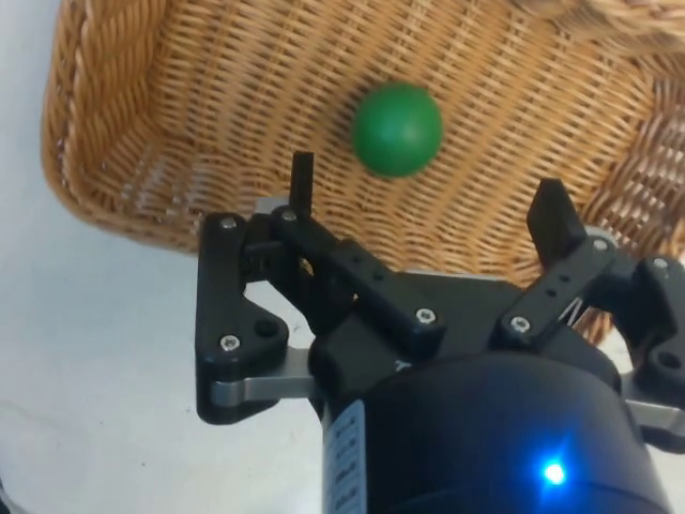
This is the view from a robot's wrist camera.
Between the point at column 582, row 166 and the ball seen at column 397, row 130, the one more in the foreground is the ball seen at column 397, row 130.
